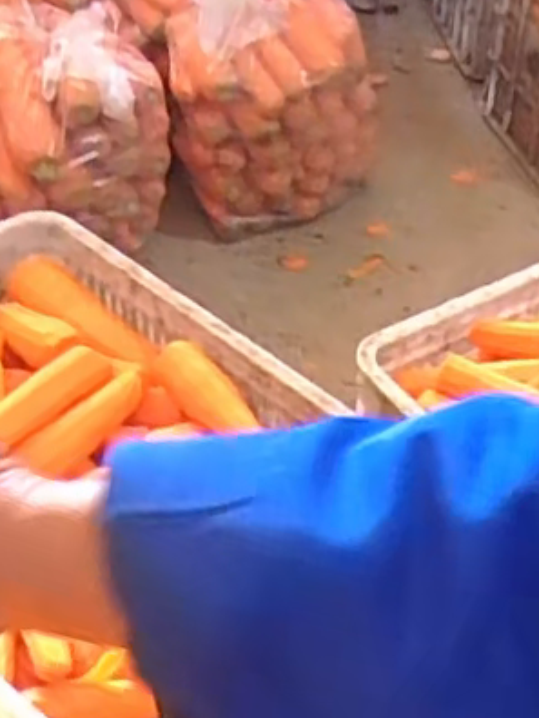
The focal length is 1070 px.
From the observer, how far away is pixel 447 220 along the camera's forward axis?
1.55m

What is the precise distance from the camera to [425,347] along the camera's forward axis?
36.40 inches

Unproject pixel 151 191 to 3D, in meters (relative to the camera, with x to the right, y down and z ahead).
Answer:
(-0.152, -0.216, 1.409)

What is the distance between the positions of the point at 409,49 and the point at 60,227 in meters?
1.19

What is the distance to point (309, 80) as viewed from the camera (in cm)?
135.6

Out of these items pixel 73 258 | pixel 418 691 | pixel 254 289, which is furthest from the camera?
pixel 254 289

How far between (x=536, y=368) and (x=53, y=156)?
645mm

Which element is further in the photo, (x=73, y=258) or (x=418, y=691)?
(x=73, y=258)

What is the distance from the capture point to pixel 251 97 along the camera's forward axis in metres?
1.34

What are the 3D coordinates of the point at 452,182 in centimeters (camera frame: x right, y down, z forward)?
(27.8, -26.6, 162.2)

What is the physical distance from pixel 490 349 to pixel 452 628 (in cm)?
61.9

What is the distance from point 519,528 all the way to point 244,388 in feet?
1.90

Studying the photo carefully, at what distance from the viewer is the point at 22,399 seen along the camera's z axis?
2.776ft

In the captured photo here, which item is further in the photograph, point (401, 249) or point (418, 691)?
point (401, 249)

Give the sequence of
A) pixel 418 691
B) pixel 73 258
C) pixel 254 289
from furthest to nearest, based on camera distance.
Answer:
pixel 254 289 > pixel 73 258 > pixel 418 691

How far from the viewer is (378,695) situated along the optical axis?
34.3 cm

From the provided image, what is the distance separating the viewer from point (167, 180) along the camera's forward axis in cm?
142.7

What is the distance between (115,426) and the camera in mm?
883

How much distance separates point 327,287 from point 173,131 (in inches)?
11.16

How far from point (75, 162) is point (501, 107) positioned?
825mm

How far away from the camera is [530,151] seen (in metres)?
1.67

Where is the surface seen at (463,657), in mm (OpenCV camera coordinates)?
(61, 94, 329)
